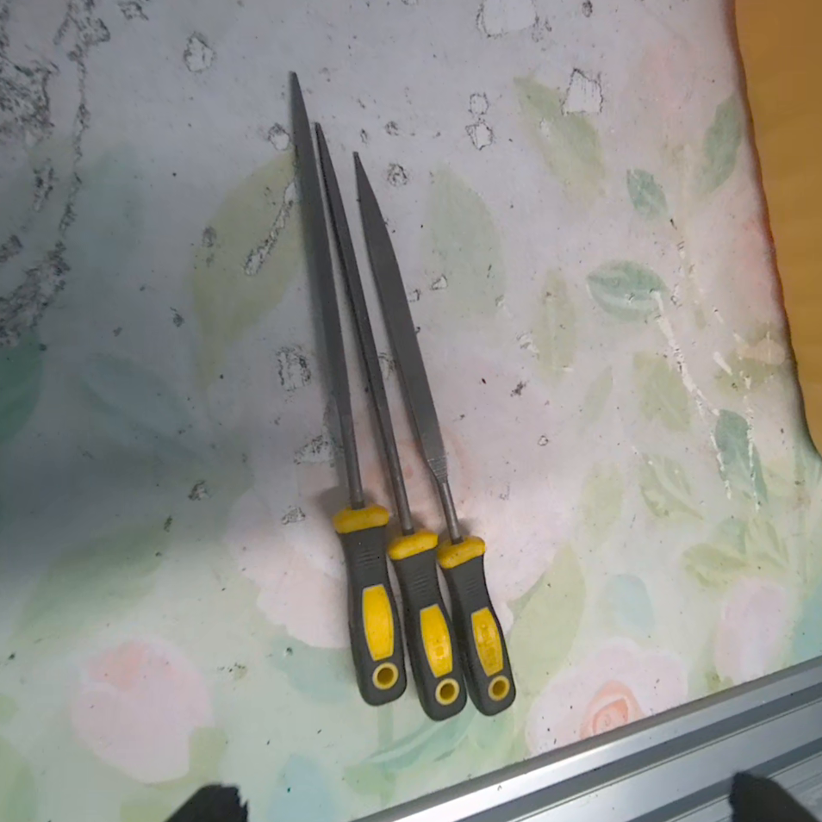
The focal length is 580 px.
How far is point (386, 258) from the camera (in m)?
0.174
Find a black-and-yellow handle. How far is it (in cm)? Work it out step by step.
Position in the image: (482, 645)
Opposite edges: (459, 541), (497, 712)
Span in the image = √((497 − 459)² + (712 − 541)²) = 175 px
Physical span ≈ 5.9 cm
Depth = focal length × physical span ÷ span in the image = 580 × 5.9 ÷ 175 = 19.6 cm
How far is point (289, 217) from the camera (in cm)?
16.4
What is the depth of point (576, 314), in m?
0.206
